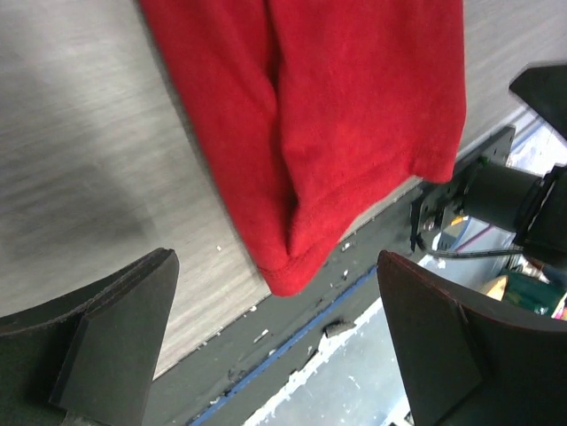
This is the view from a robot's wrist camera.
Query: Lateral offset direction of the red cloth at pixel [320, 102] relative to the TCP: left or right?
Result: right
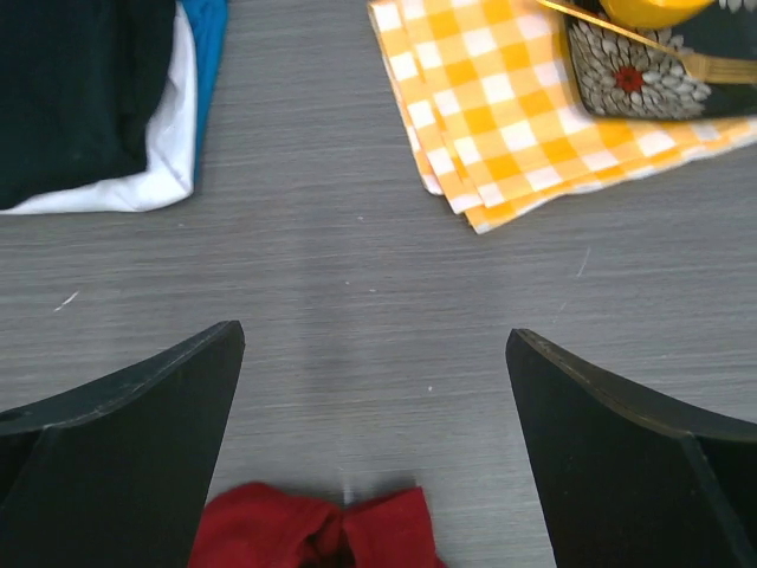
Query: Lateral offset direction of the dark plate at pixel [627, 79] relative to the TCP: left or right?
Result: right
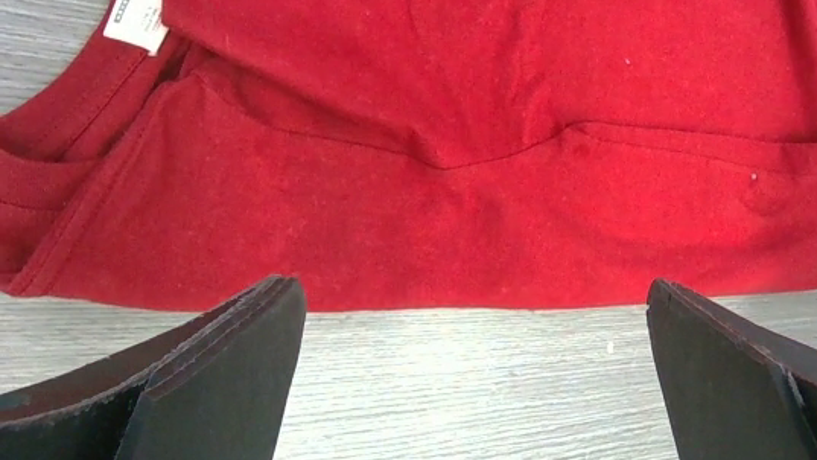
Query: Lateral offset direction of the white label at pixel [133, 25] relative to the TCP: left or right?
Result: left
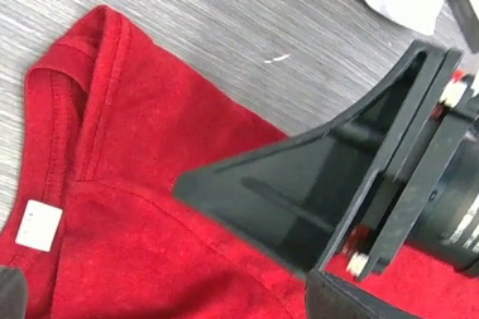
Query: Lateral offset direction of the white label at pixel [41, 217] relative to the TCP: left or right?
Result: left
